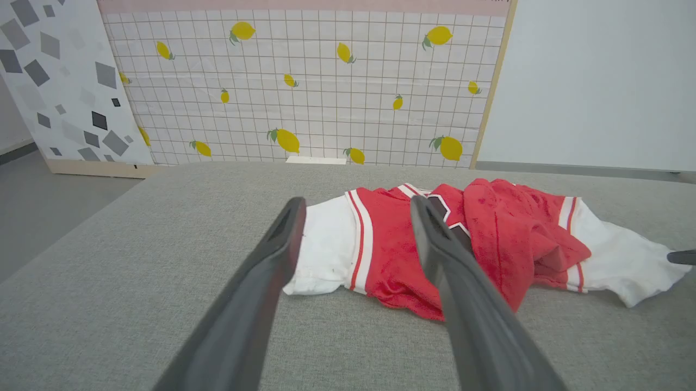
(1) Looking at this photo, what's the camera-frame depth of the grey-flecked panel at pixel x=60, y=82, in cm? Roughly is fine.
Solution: 91 cm
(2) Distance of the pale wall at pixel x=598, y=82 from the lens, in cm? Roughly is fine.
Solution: 95 cm
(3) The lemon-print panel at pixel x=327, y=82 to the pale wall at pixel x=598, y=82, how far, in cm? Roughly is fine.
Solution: 101 cm
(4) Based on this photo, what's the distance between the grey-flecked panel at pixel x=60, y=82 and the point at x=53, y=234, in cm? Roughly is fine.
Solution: 55 cm
